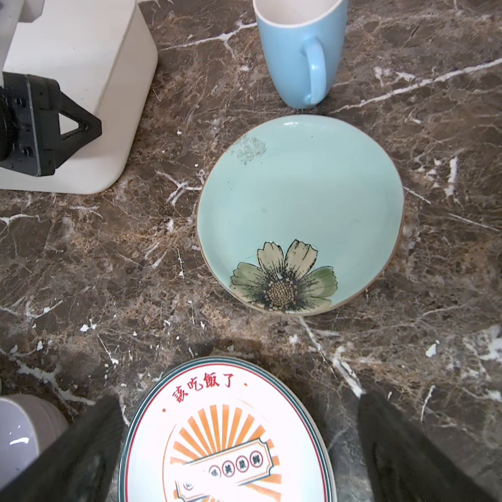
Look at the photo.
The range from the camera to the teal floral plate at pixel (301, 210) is 288 mm.
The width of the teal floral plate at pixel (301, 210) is 195 mm.
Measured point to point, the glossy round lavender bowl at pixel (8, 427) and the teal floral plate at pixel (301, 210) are 353 mm apart.
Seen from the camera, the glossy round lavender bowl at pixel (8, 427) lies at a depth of 275 mm.
